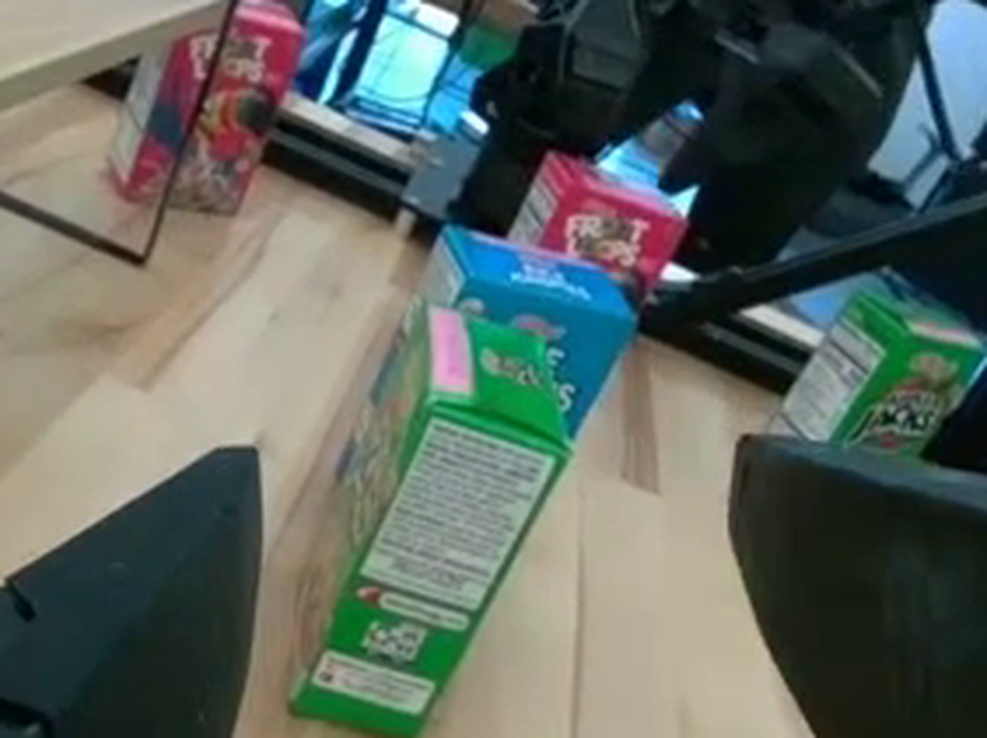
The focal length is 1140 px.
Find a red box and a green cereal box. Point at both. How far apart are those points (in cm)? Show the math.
Red box: at (593, 218), depth ≈ 60.4 cm
Green cereal box: at (887, 375), depth ≈ 59.3 cm
Offset across the image ≈ 17.4 cm
Depth offset = 60.4 − 59.3 = 1.1 cm
Straight-line distance = √(offset across the image² + depth offset²) = √(17.4² + 1.1²) = 17.4 cm
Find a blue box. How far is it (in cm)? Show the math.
Location: (498, 281)
Edges: (452, 227), (608, 372)
Apparent size = √((608 − 452)² + (372 − 227)²) = 213 px
True size ≈ 8.2 cm
Depth = focal length × true size ÷ apparent size = 1140 × 8.2 ÷ 213 = 43.9 cm
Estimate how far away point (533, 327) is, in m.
0.422
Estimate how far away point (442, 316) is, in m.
0.362
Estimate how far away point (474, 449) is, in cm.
31.3
